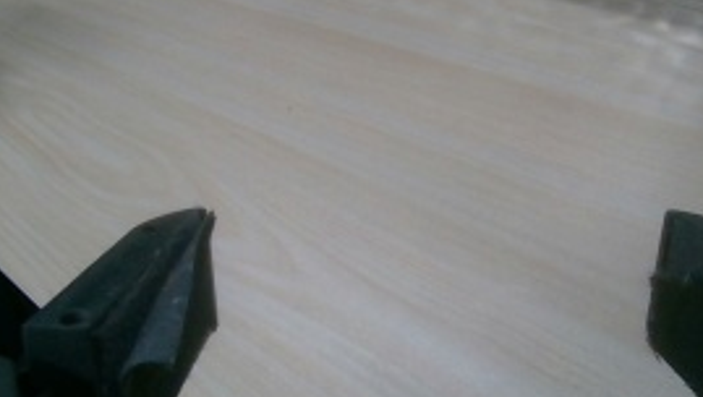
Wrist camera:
Is the point at (599, 77) further away from the camera than the point at (516, 210)? Return a boolean.
True
When you look at this picture and think about how far things are from the camera, which would you say is nearer, the point at (90, 285) or the point at (210, 191)?
The point at (90, 285)
The point at (233, 137) is less than 19in from camera, true? Return a boolean.
True
